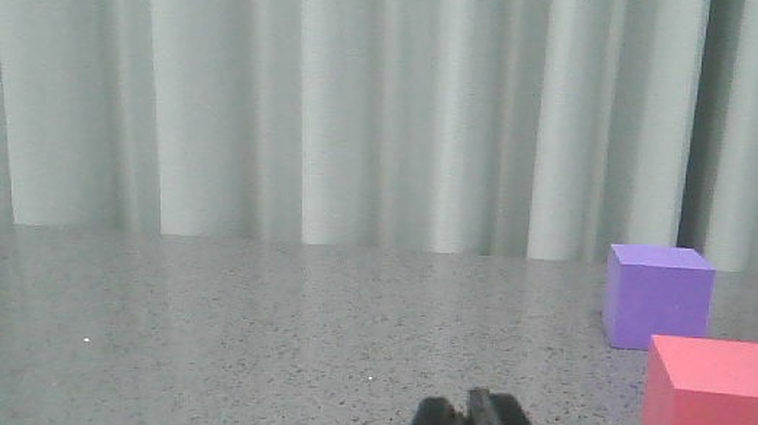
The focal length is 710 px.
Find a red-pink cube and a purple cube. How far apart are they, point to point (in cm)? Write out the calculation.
Red-pink cube: at (738, 418), depth ≈ 27.7 cm
Purple cube: at (660, 285), depth ≈ 46.9 cm
Difference across the image ≈ 5.6 cm
Depth difference = 46.9 - 27.7 = 19.2 cm
Straight-line distance = √(difference across the image² + depth difference²) = √(5.6² + 19.2²) = 20.0 cm
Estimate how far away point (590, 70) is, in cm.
67.7
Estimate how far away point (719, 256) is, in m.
0.71
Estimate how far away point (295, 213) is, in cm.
74.4
